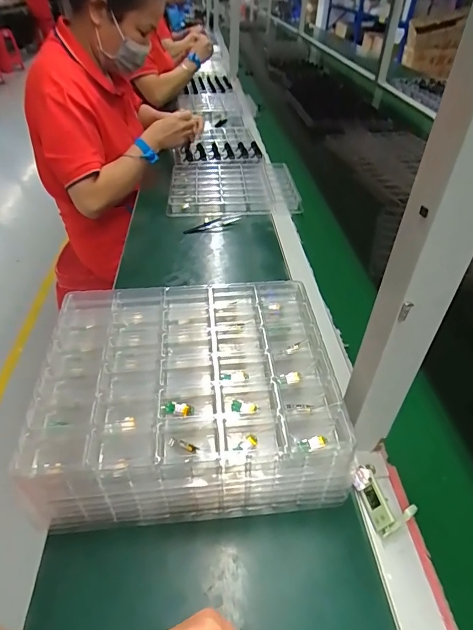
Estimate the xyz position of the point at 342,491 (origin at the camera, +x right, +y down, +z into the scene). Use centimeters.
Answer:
(10.1, 16.7, 38.4)

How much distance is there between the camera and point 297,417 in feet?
1.267

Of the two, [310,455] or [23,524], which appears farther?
[23,524]

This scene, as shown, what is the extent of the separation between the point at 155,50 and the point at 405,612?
1.635m

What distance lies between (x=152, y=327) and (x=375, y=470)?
0.293 meters

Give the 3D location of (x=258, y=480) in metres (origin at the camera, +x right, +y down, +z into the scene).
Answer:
(0.020, 0.149, 0.364)

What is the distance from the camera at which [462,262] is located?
0.288 m

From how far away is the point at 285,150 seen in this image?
114.9 cm

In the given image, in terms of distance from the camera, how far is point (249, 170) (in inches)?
39.96

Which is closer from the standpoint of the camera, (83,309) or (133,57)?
(83,309)

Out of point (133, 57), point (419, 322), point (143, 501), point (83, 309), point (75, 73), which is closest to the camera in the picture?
point (419, 322)

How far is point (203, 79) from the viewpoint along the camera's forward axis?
1631 mm

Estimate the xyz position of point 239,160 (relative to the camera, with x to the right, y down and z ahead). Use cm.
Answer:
(0.8, -39.8, 104.3)

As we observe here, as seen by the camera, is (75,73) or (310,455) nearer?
(310,455)

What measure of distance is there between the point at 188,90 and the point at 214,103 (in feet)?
0.338

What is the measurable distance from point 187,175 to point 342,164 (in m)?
0.476

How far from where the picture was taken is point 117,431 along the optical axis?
382 millimetres

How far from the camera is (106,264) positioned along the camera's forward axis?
1071 mm

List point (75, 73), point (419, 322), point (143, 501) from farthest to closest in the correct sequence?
point (75, 73) > point (143, 501) > point (419, 322)

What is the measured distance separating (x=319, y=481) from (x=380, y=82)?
6.453ft

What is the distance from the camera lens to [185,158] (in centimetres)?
105.1

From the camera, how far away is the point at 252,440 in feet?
1.227

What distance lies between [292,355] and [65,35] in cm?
89.0
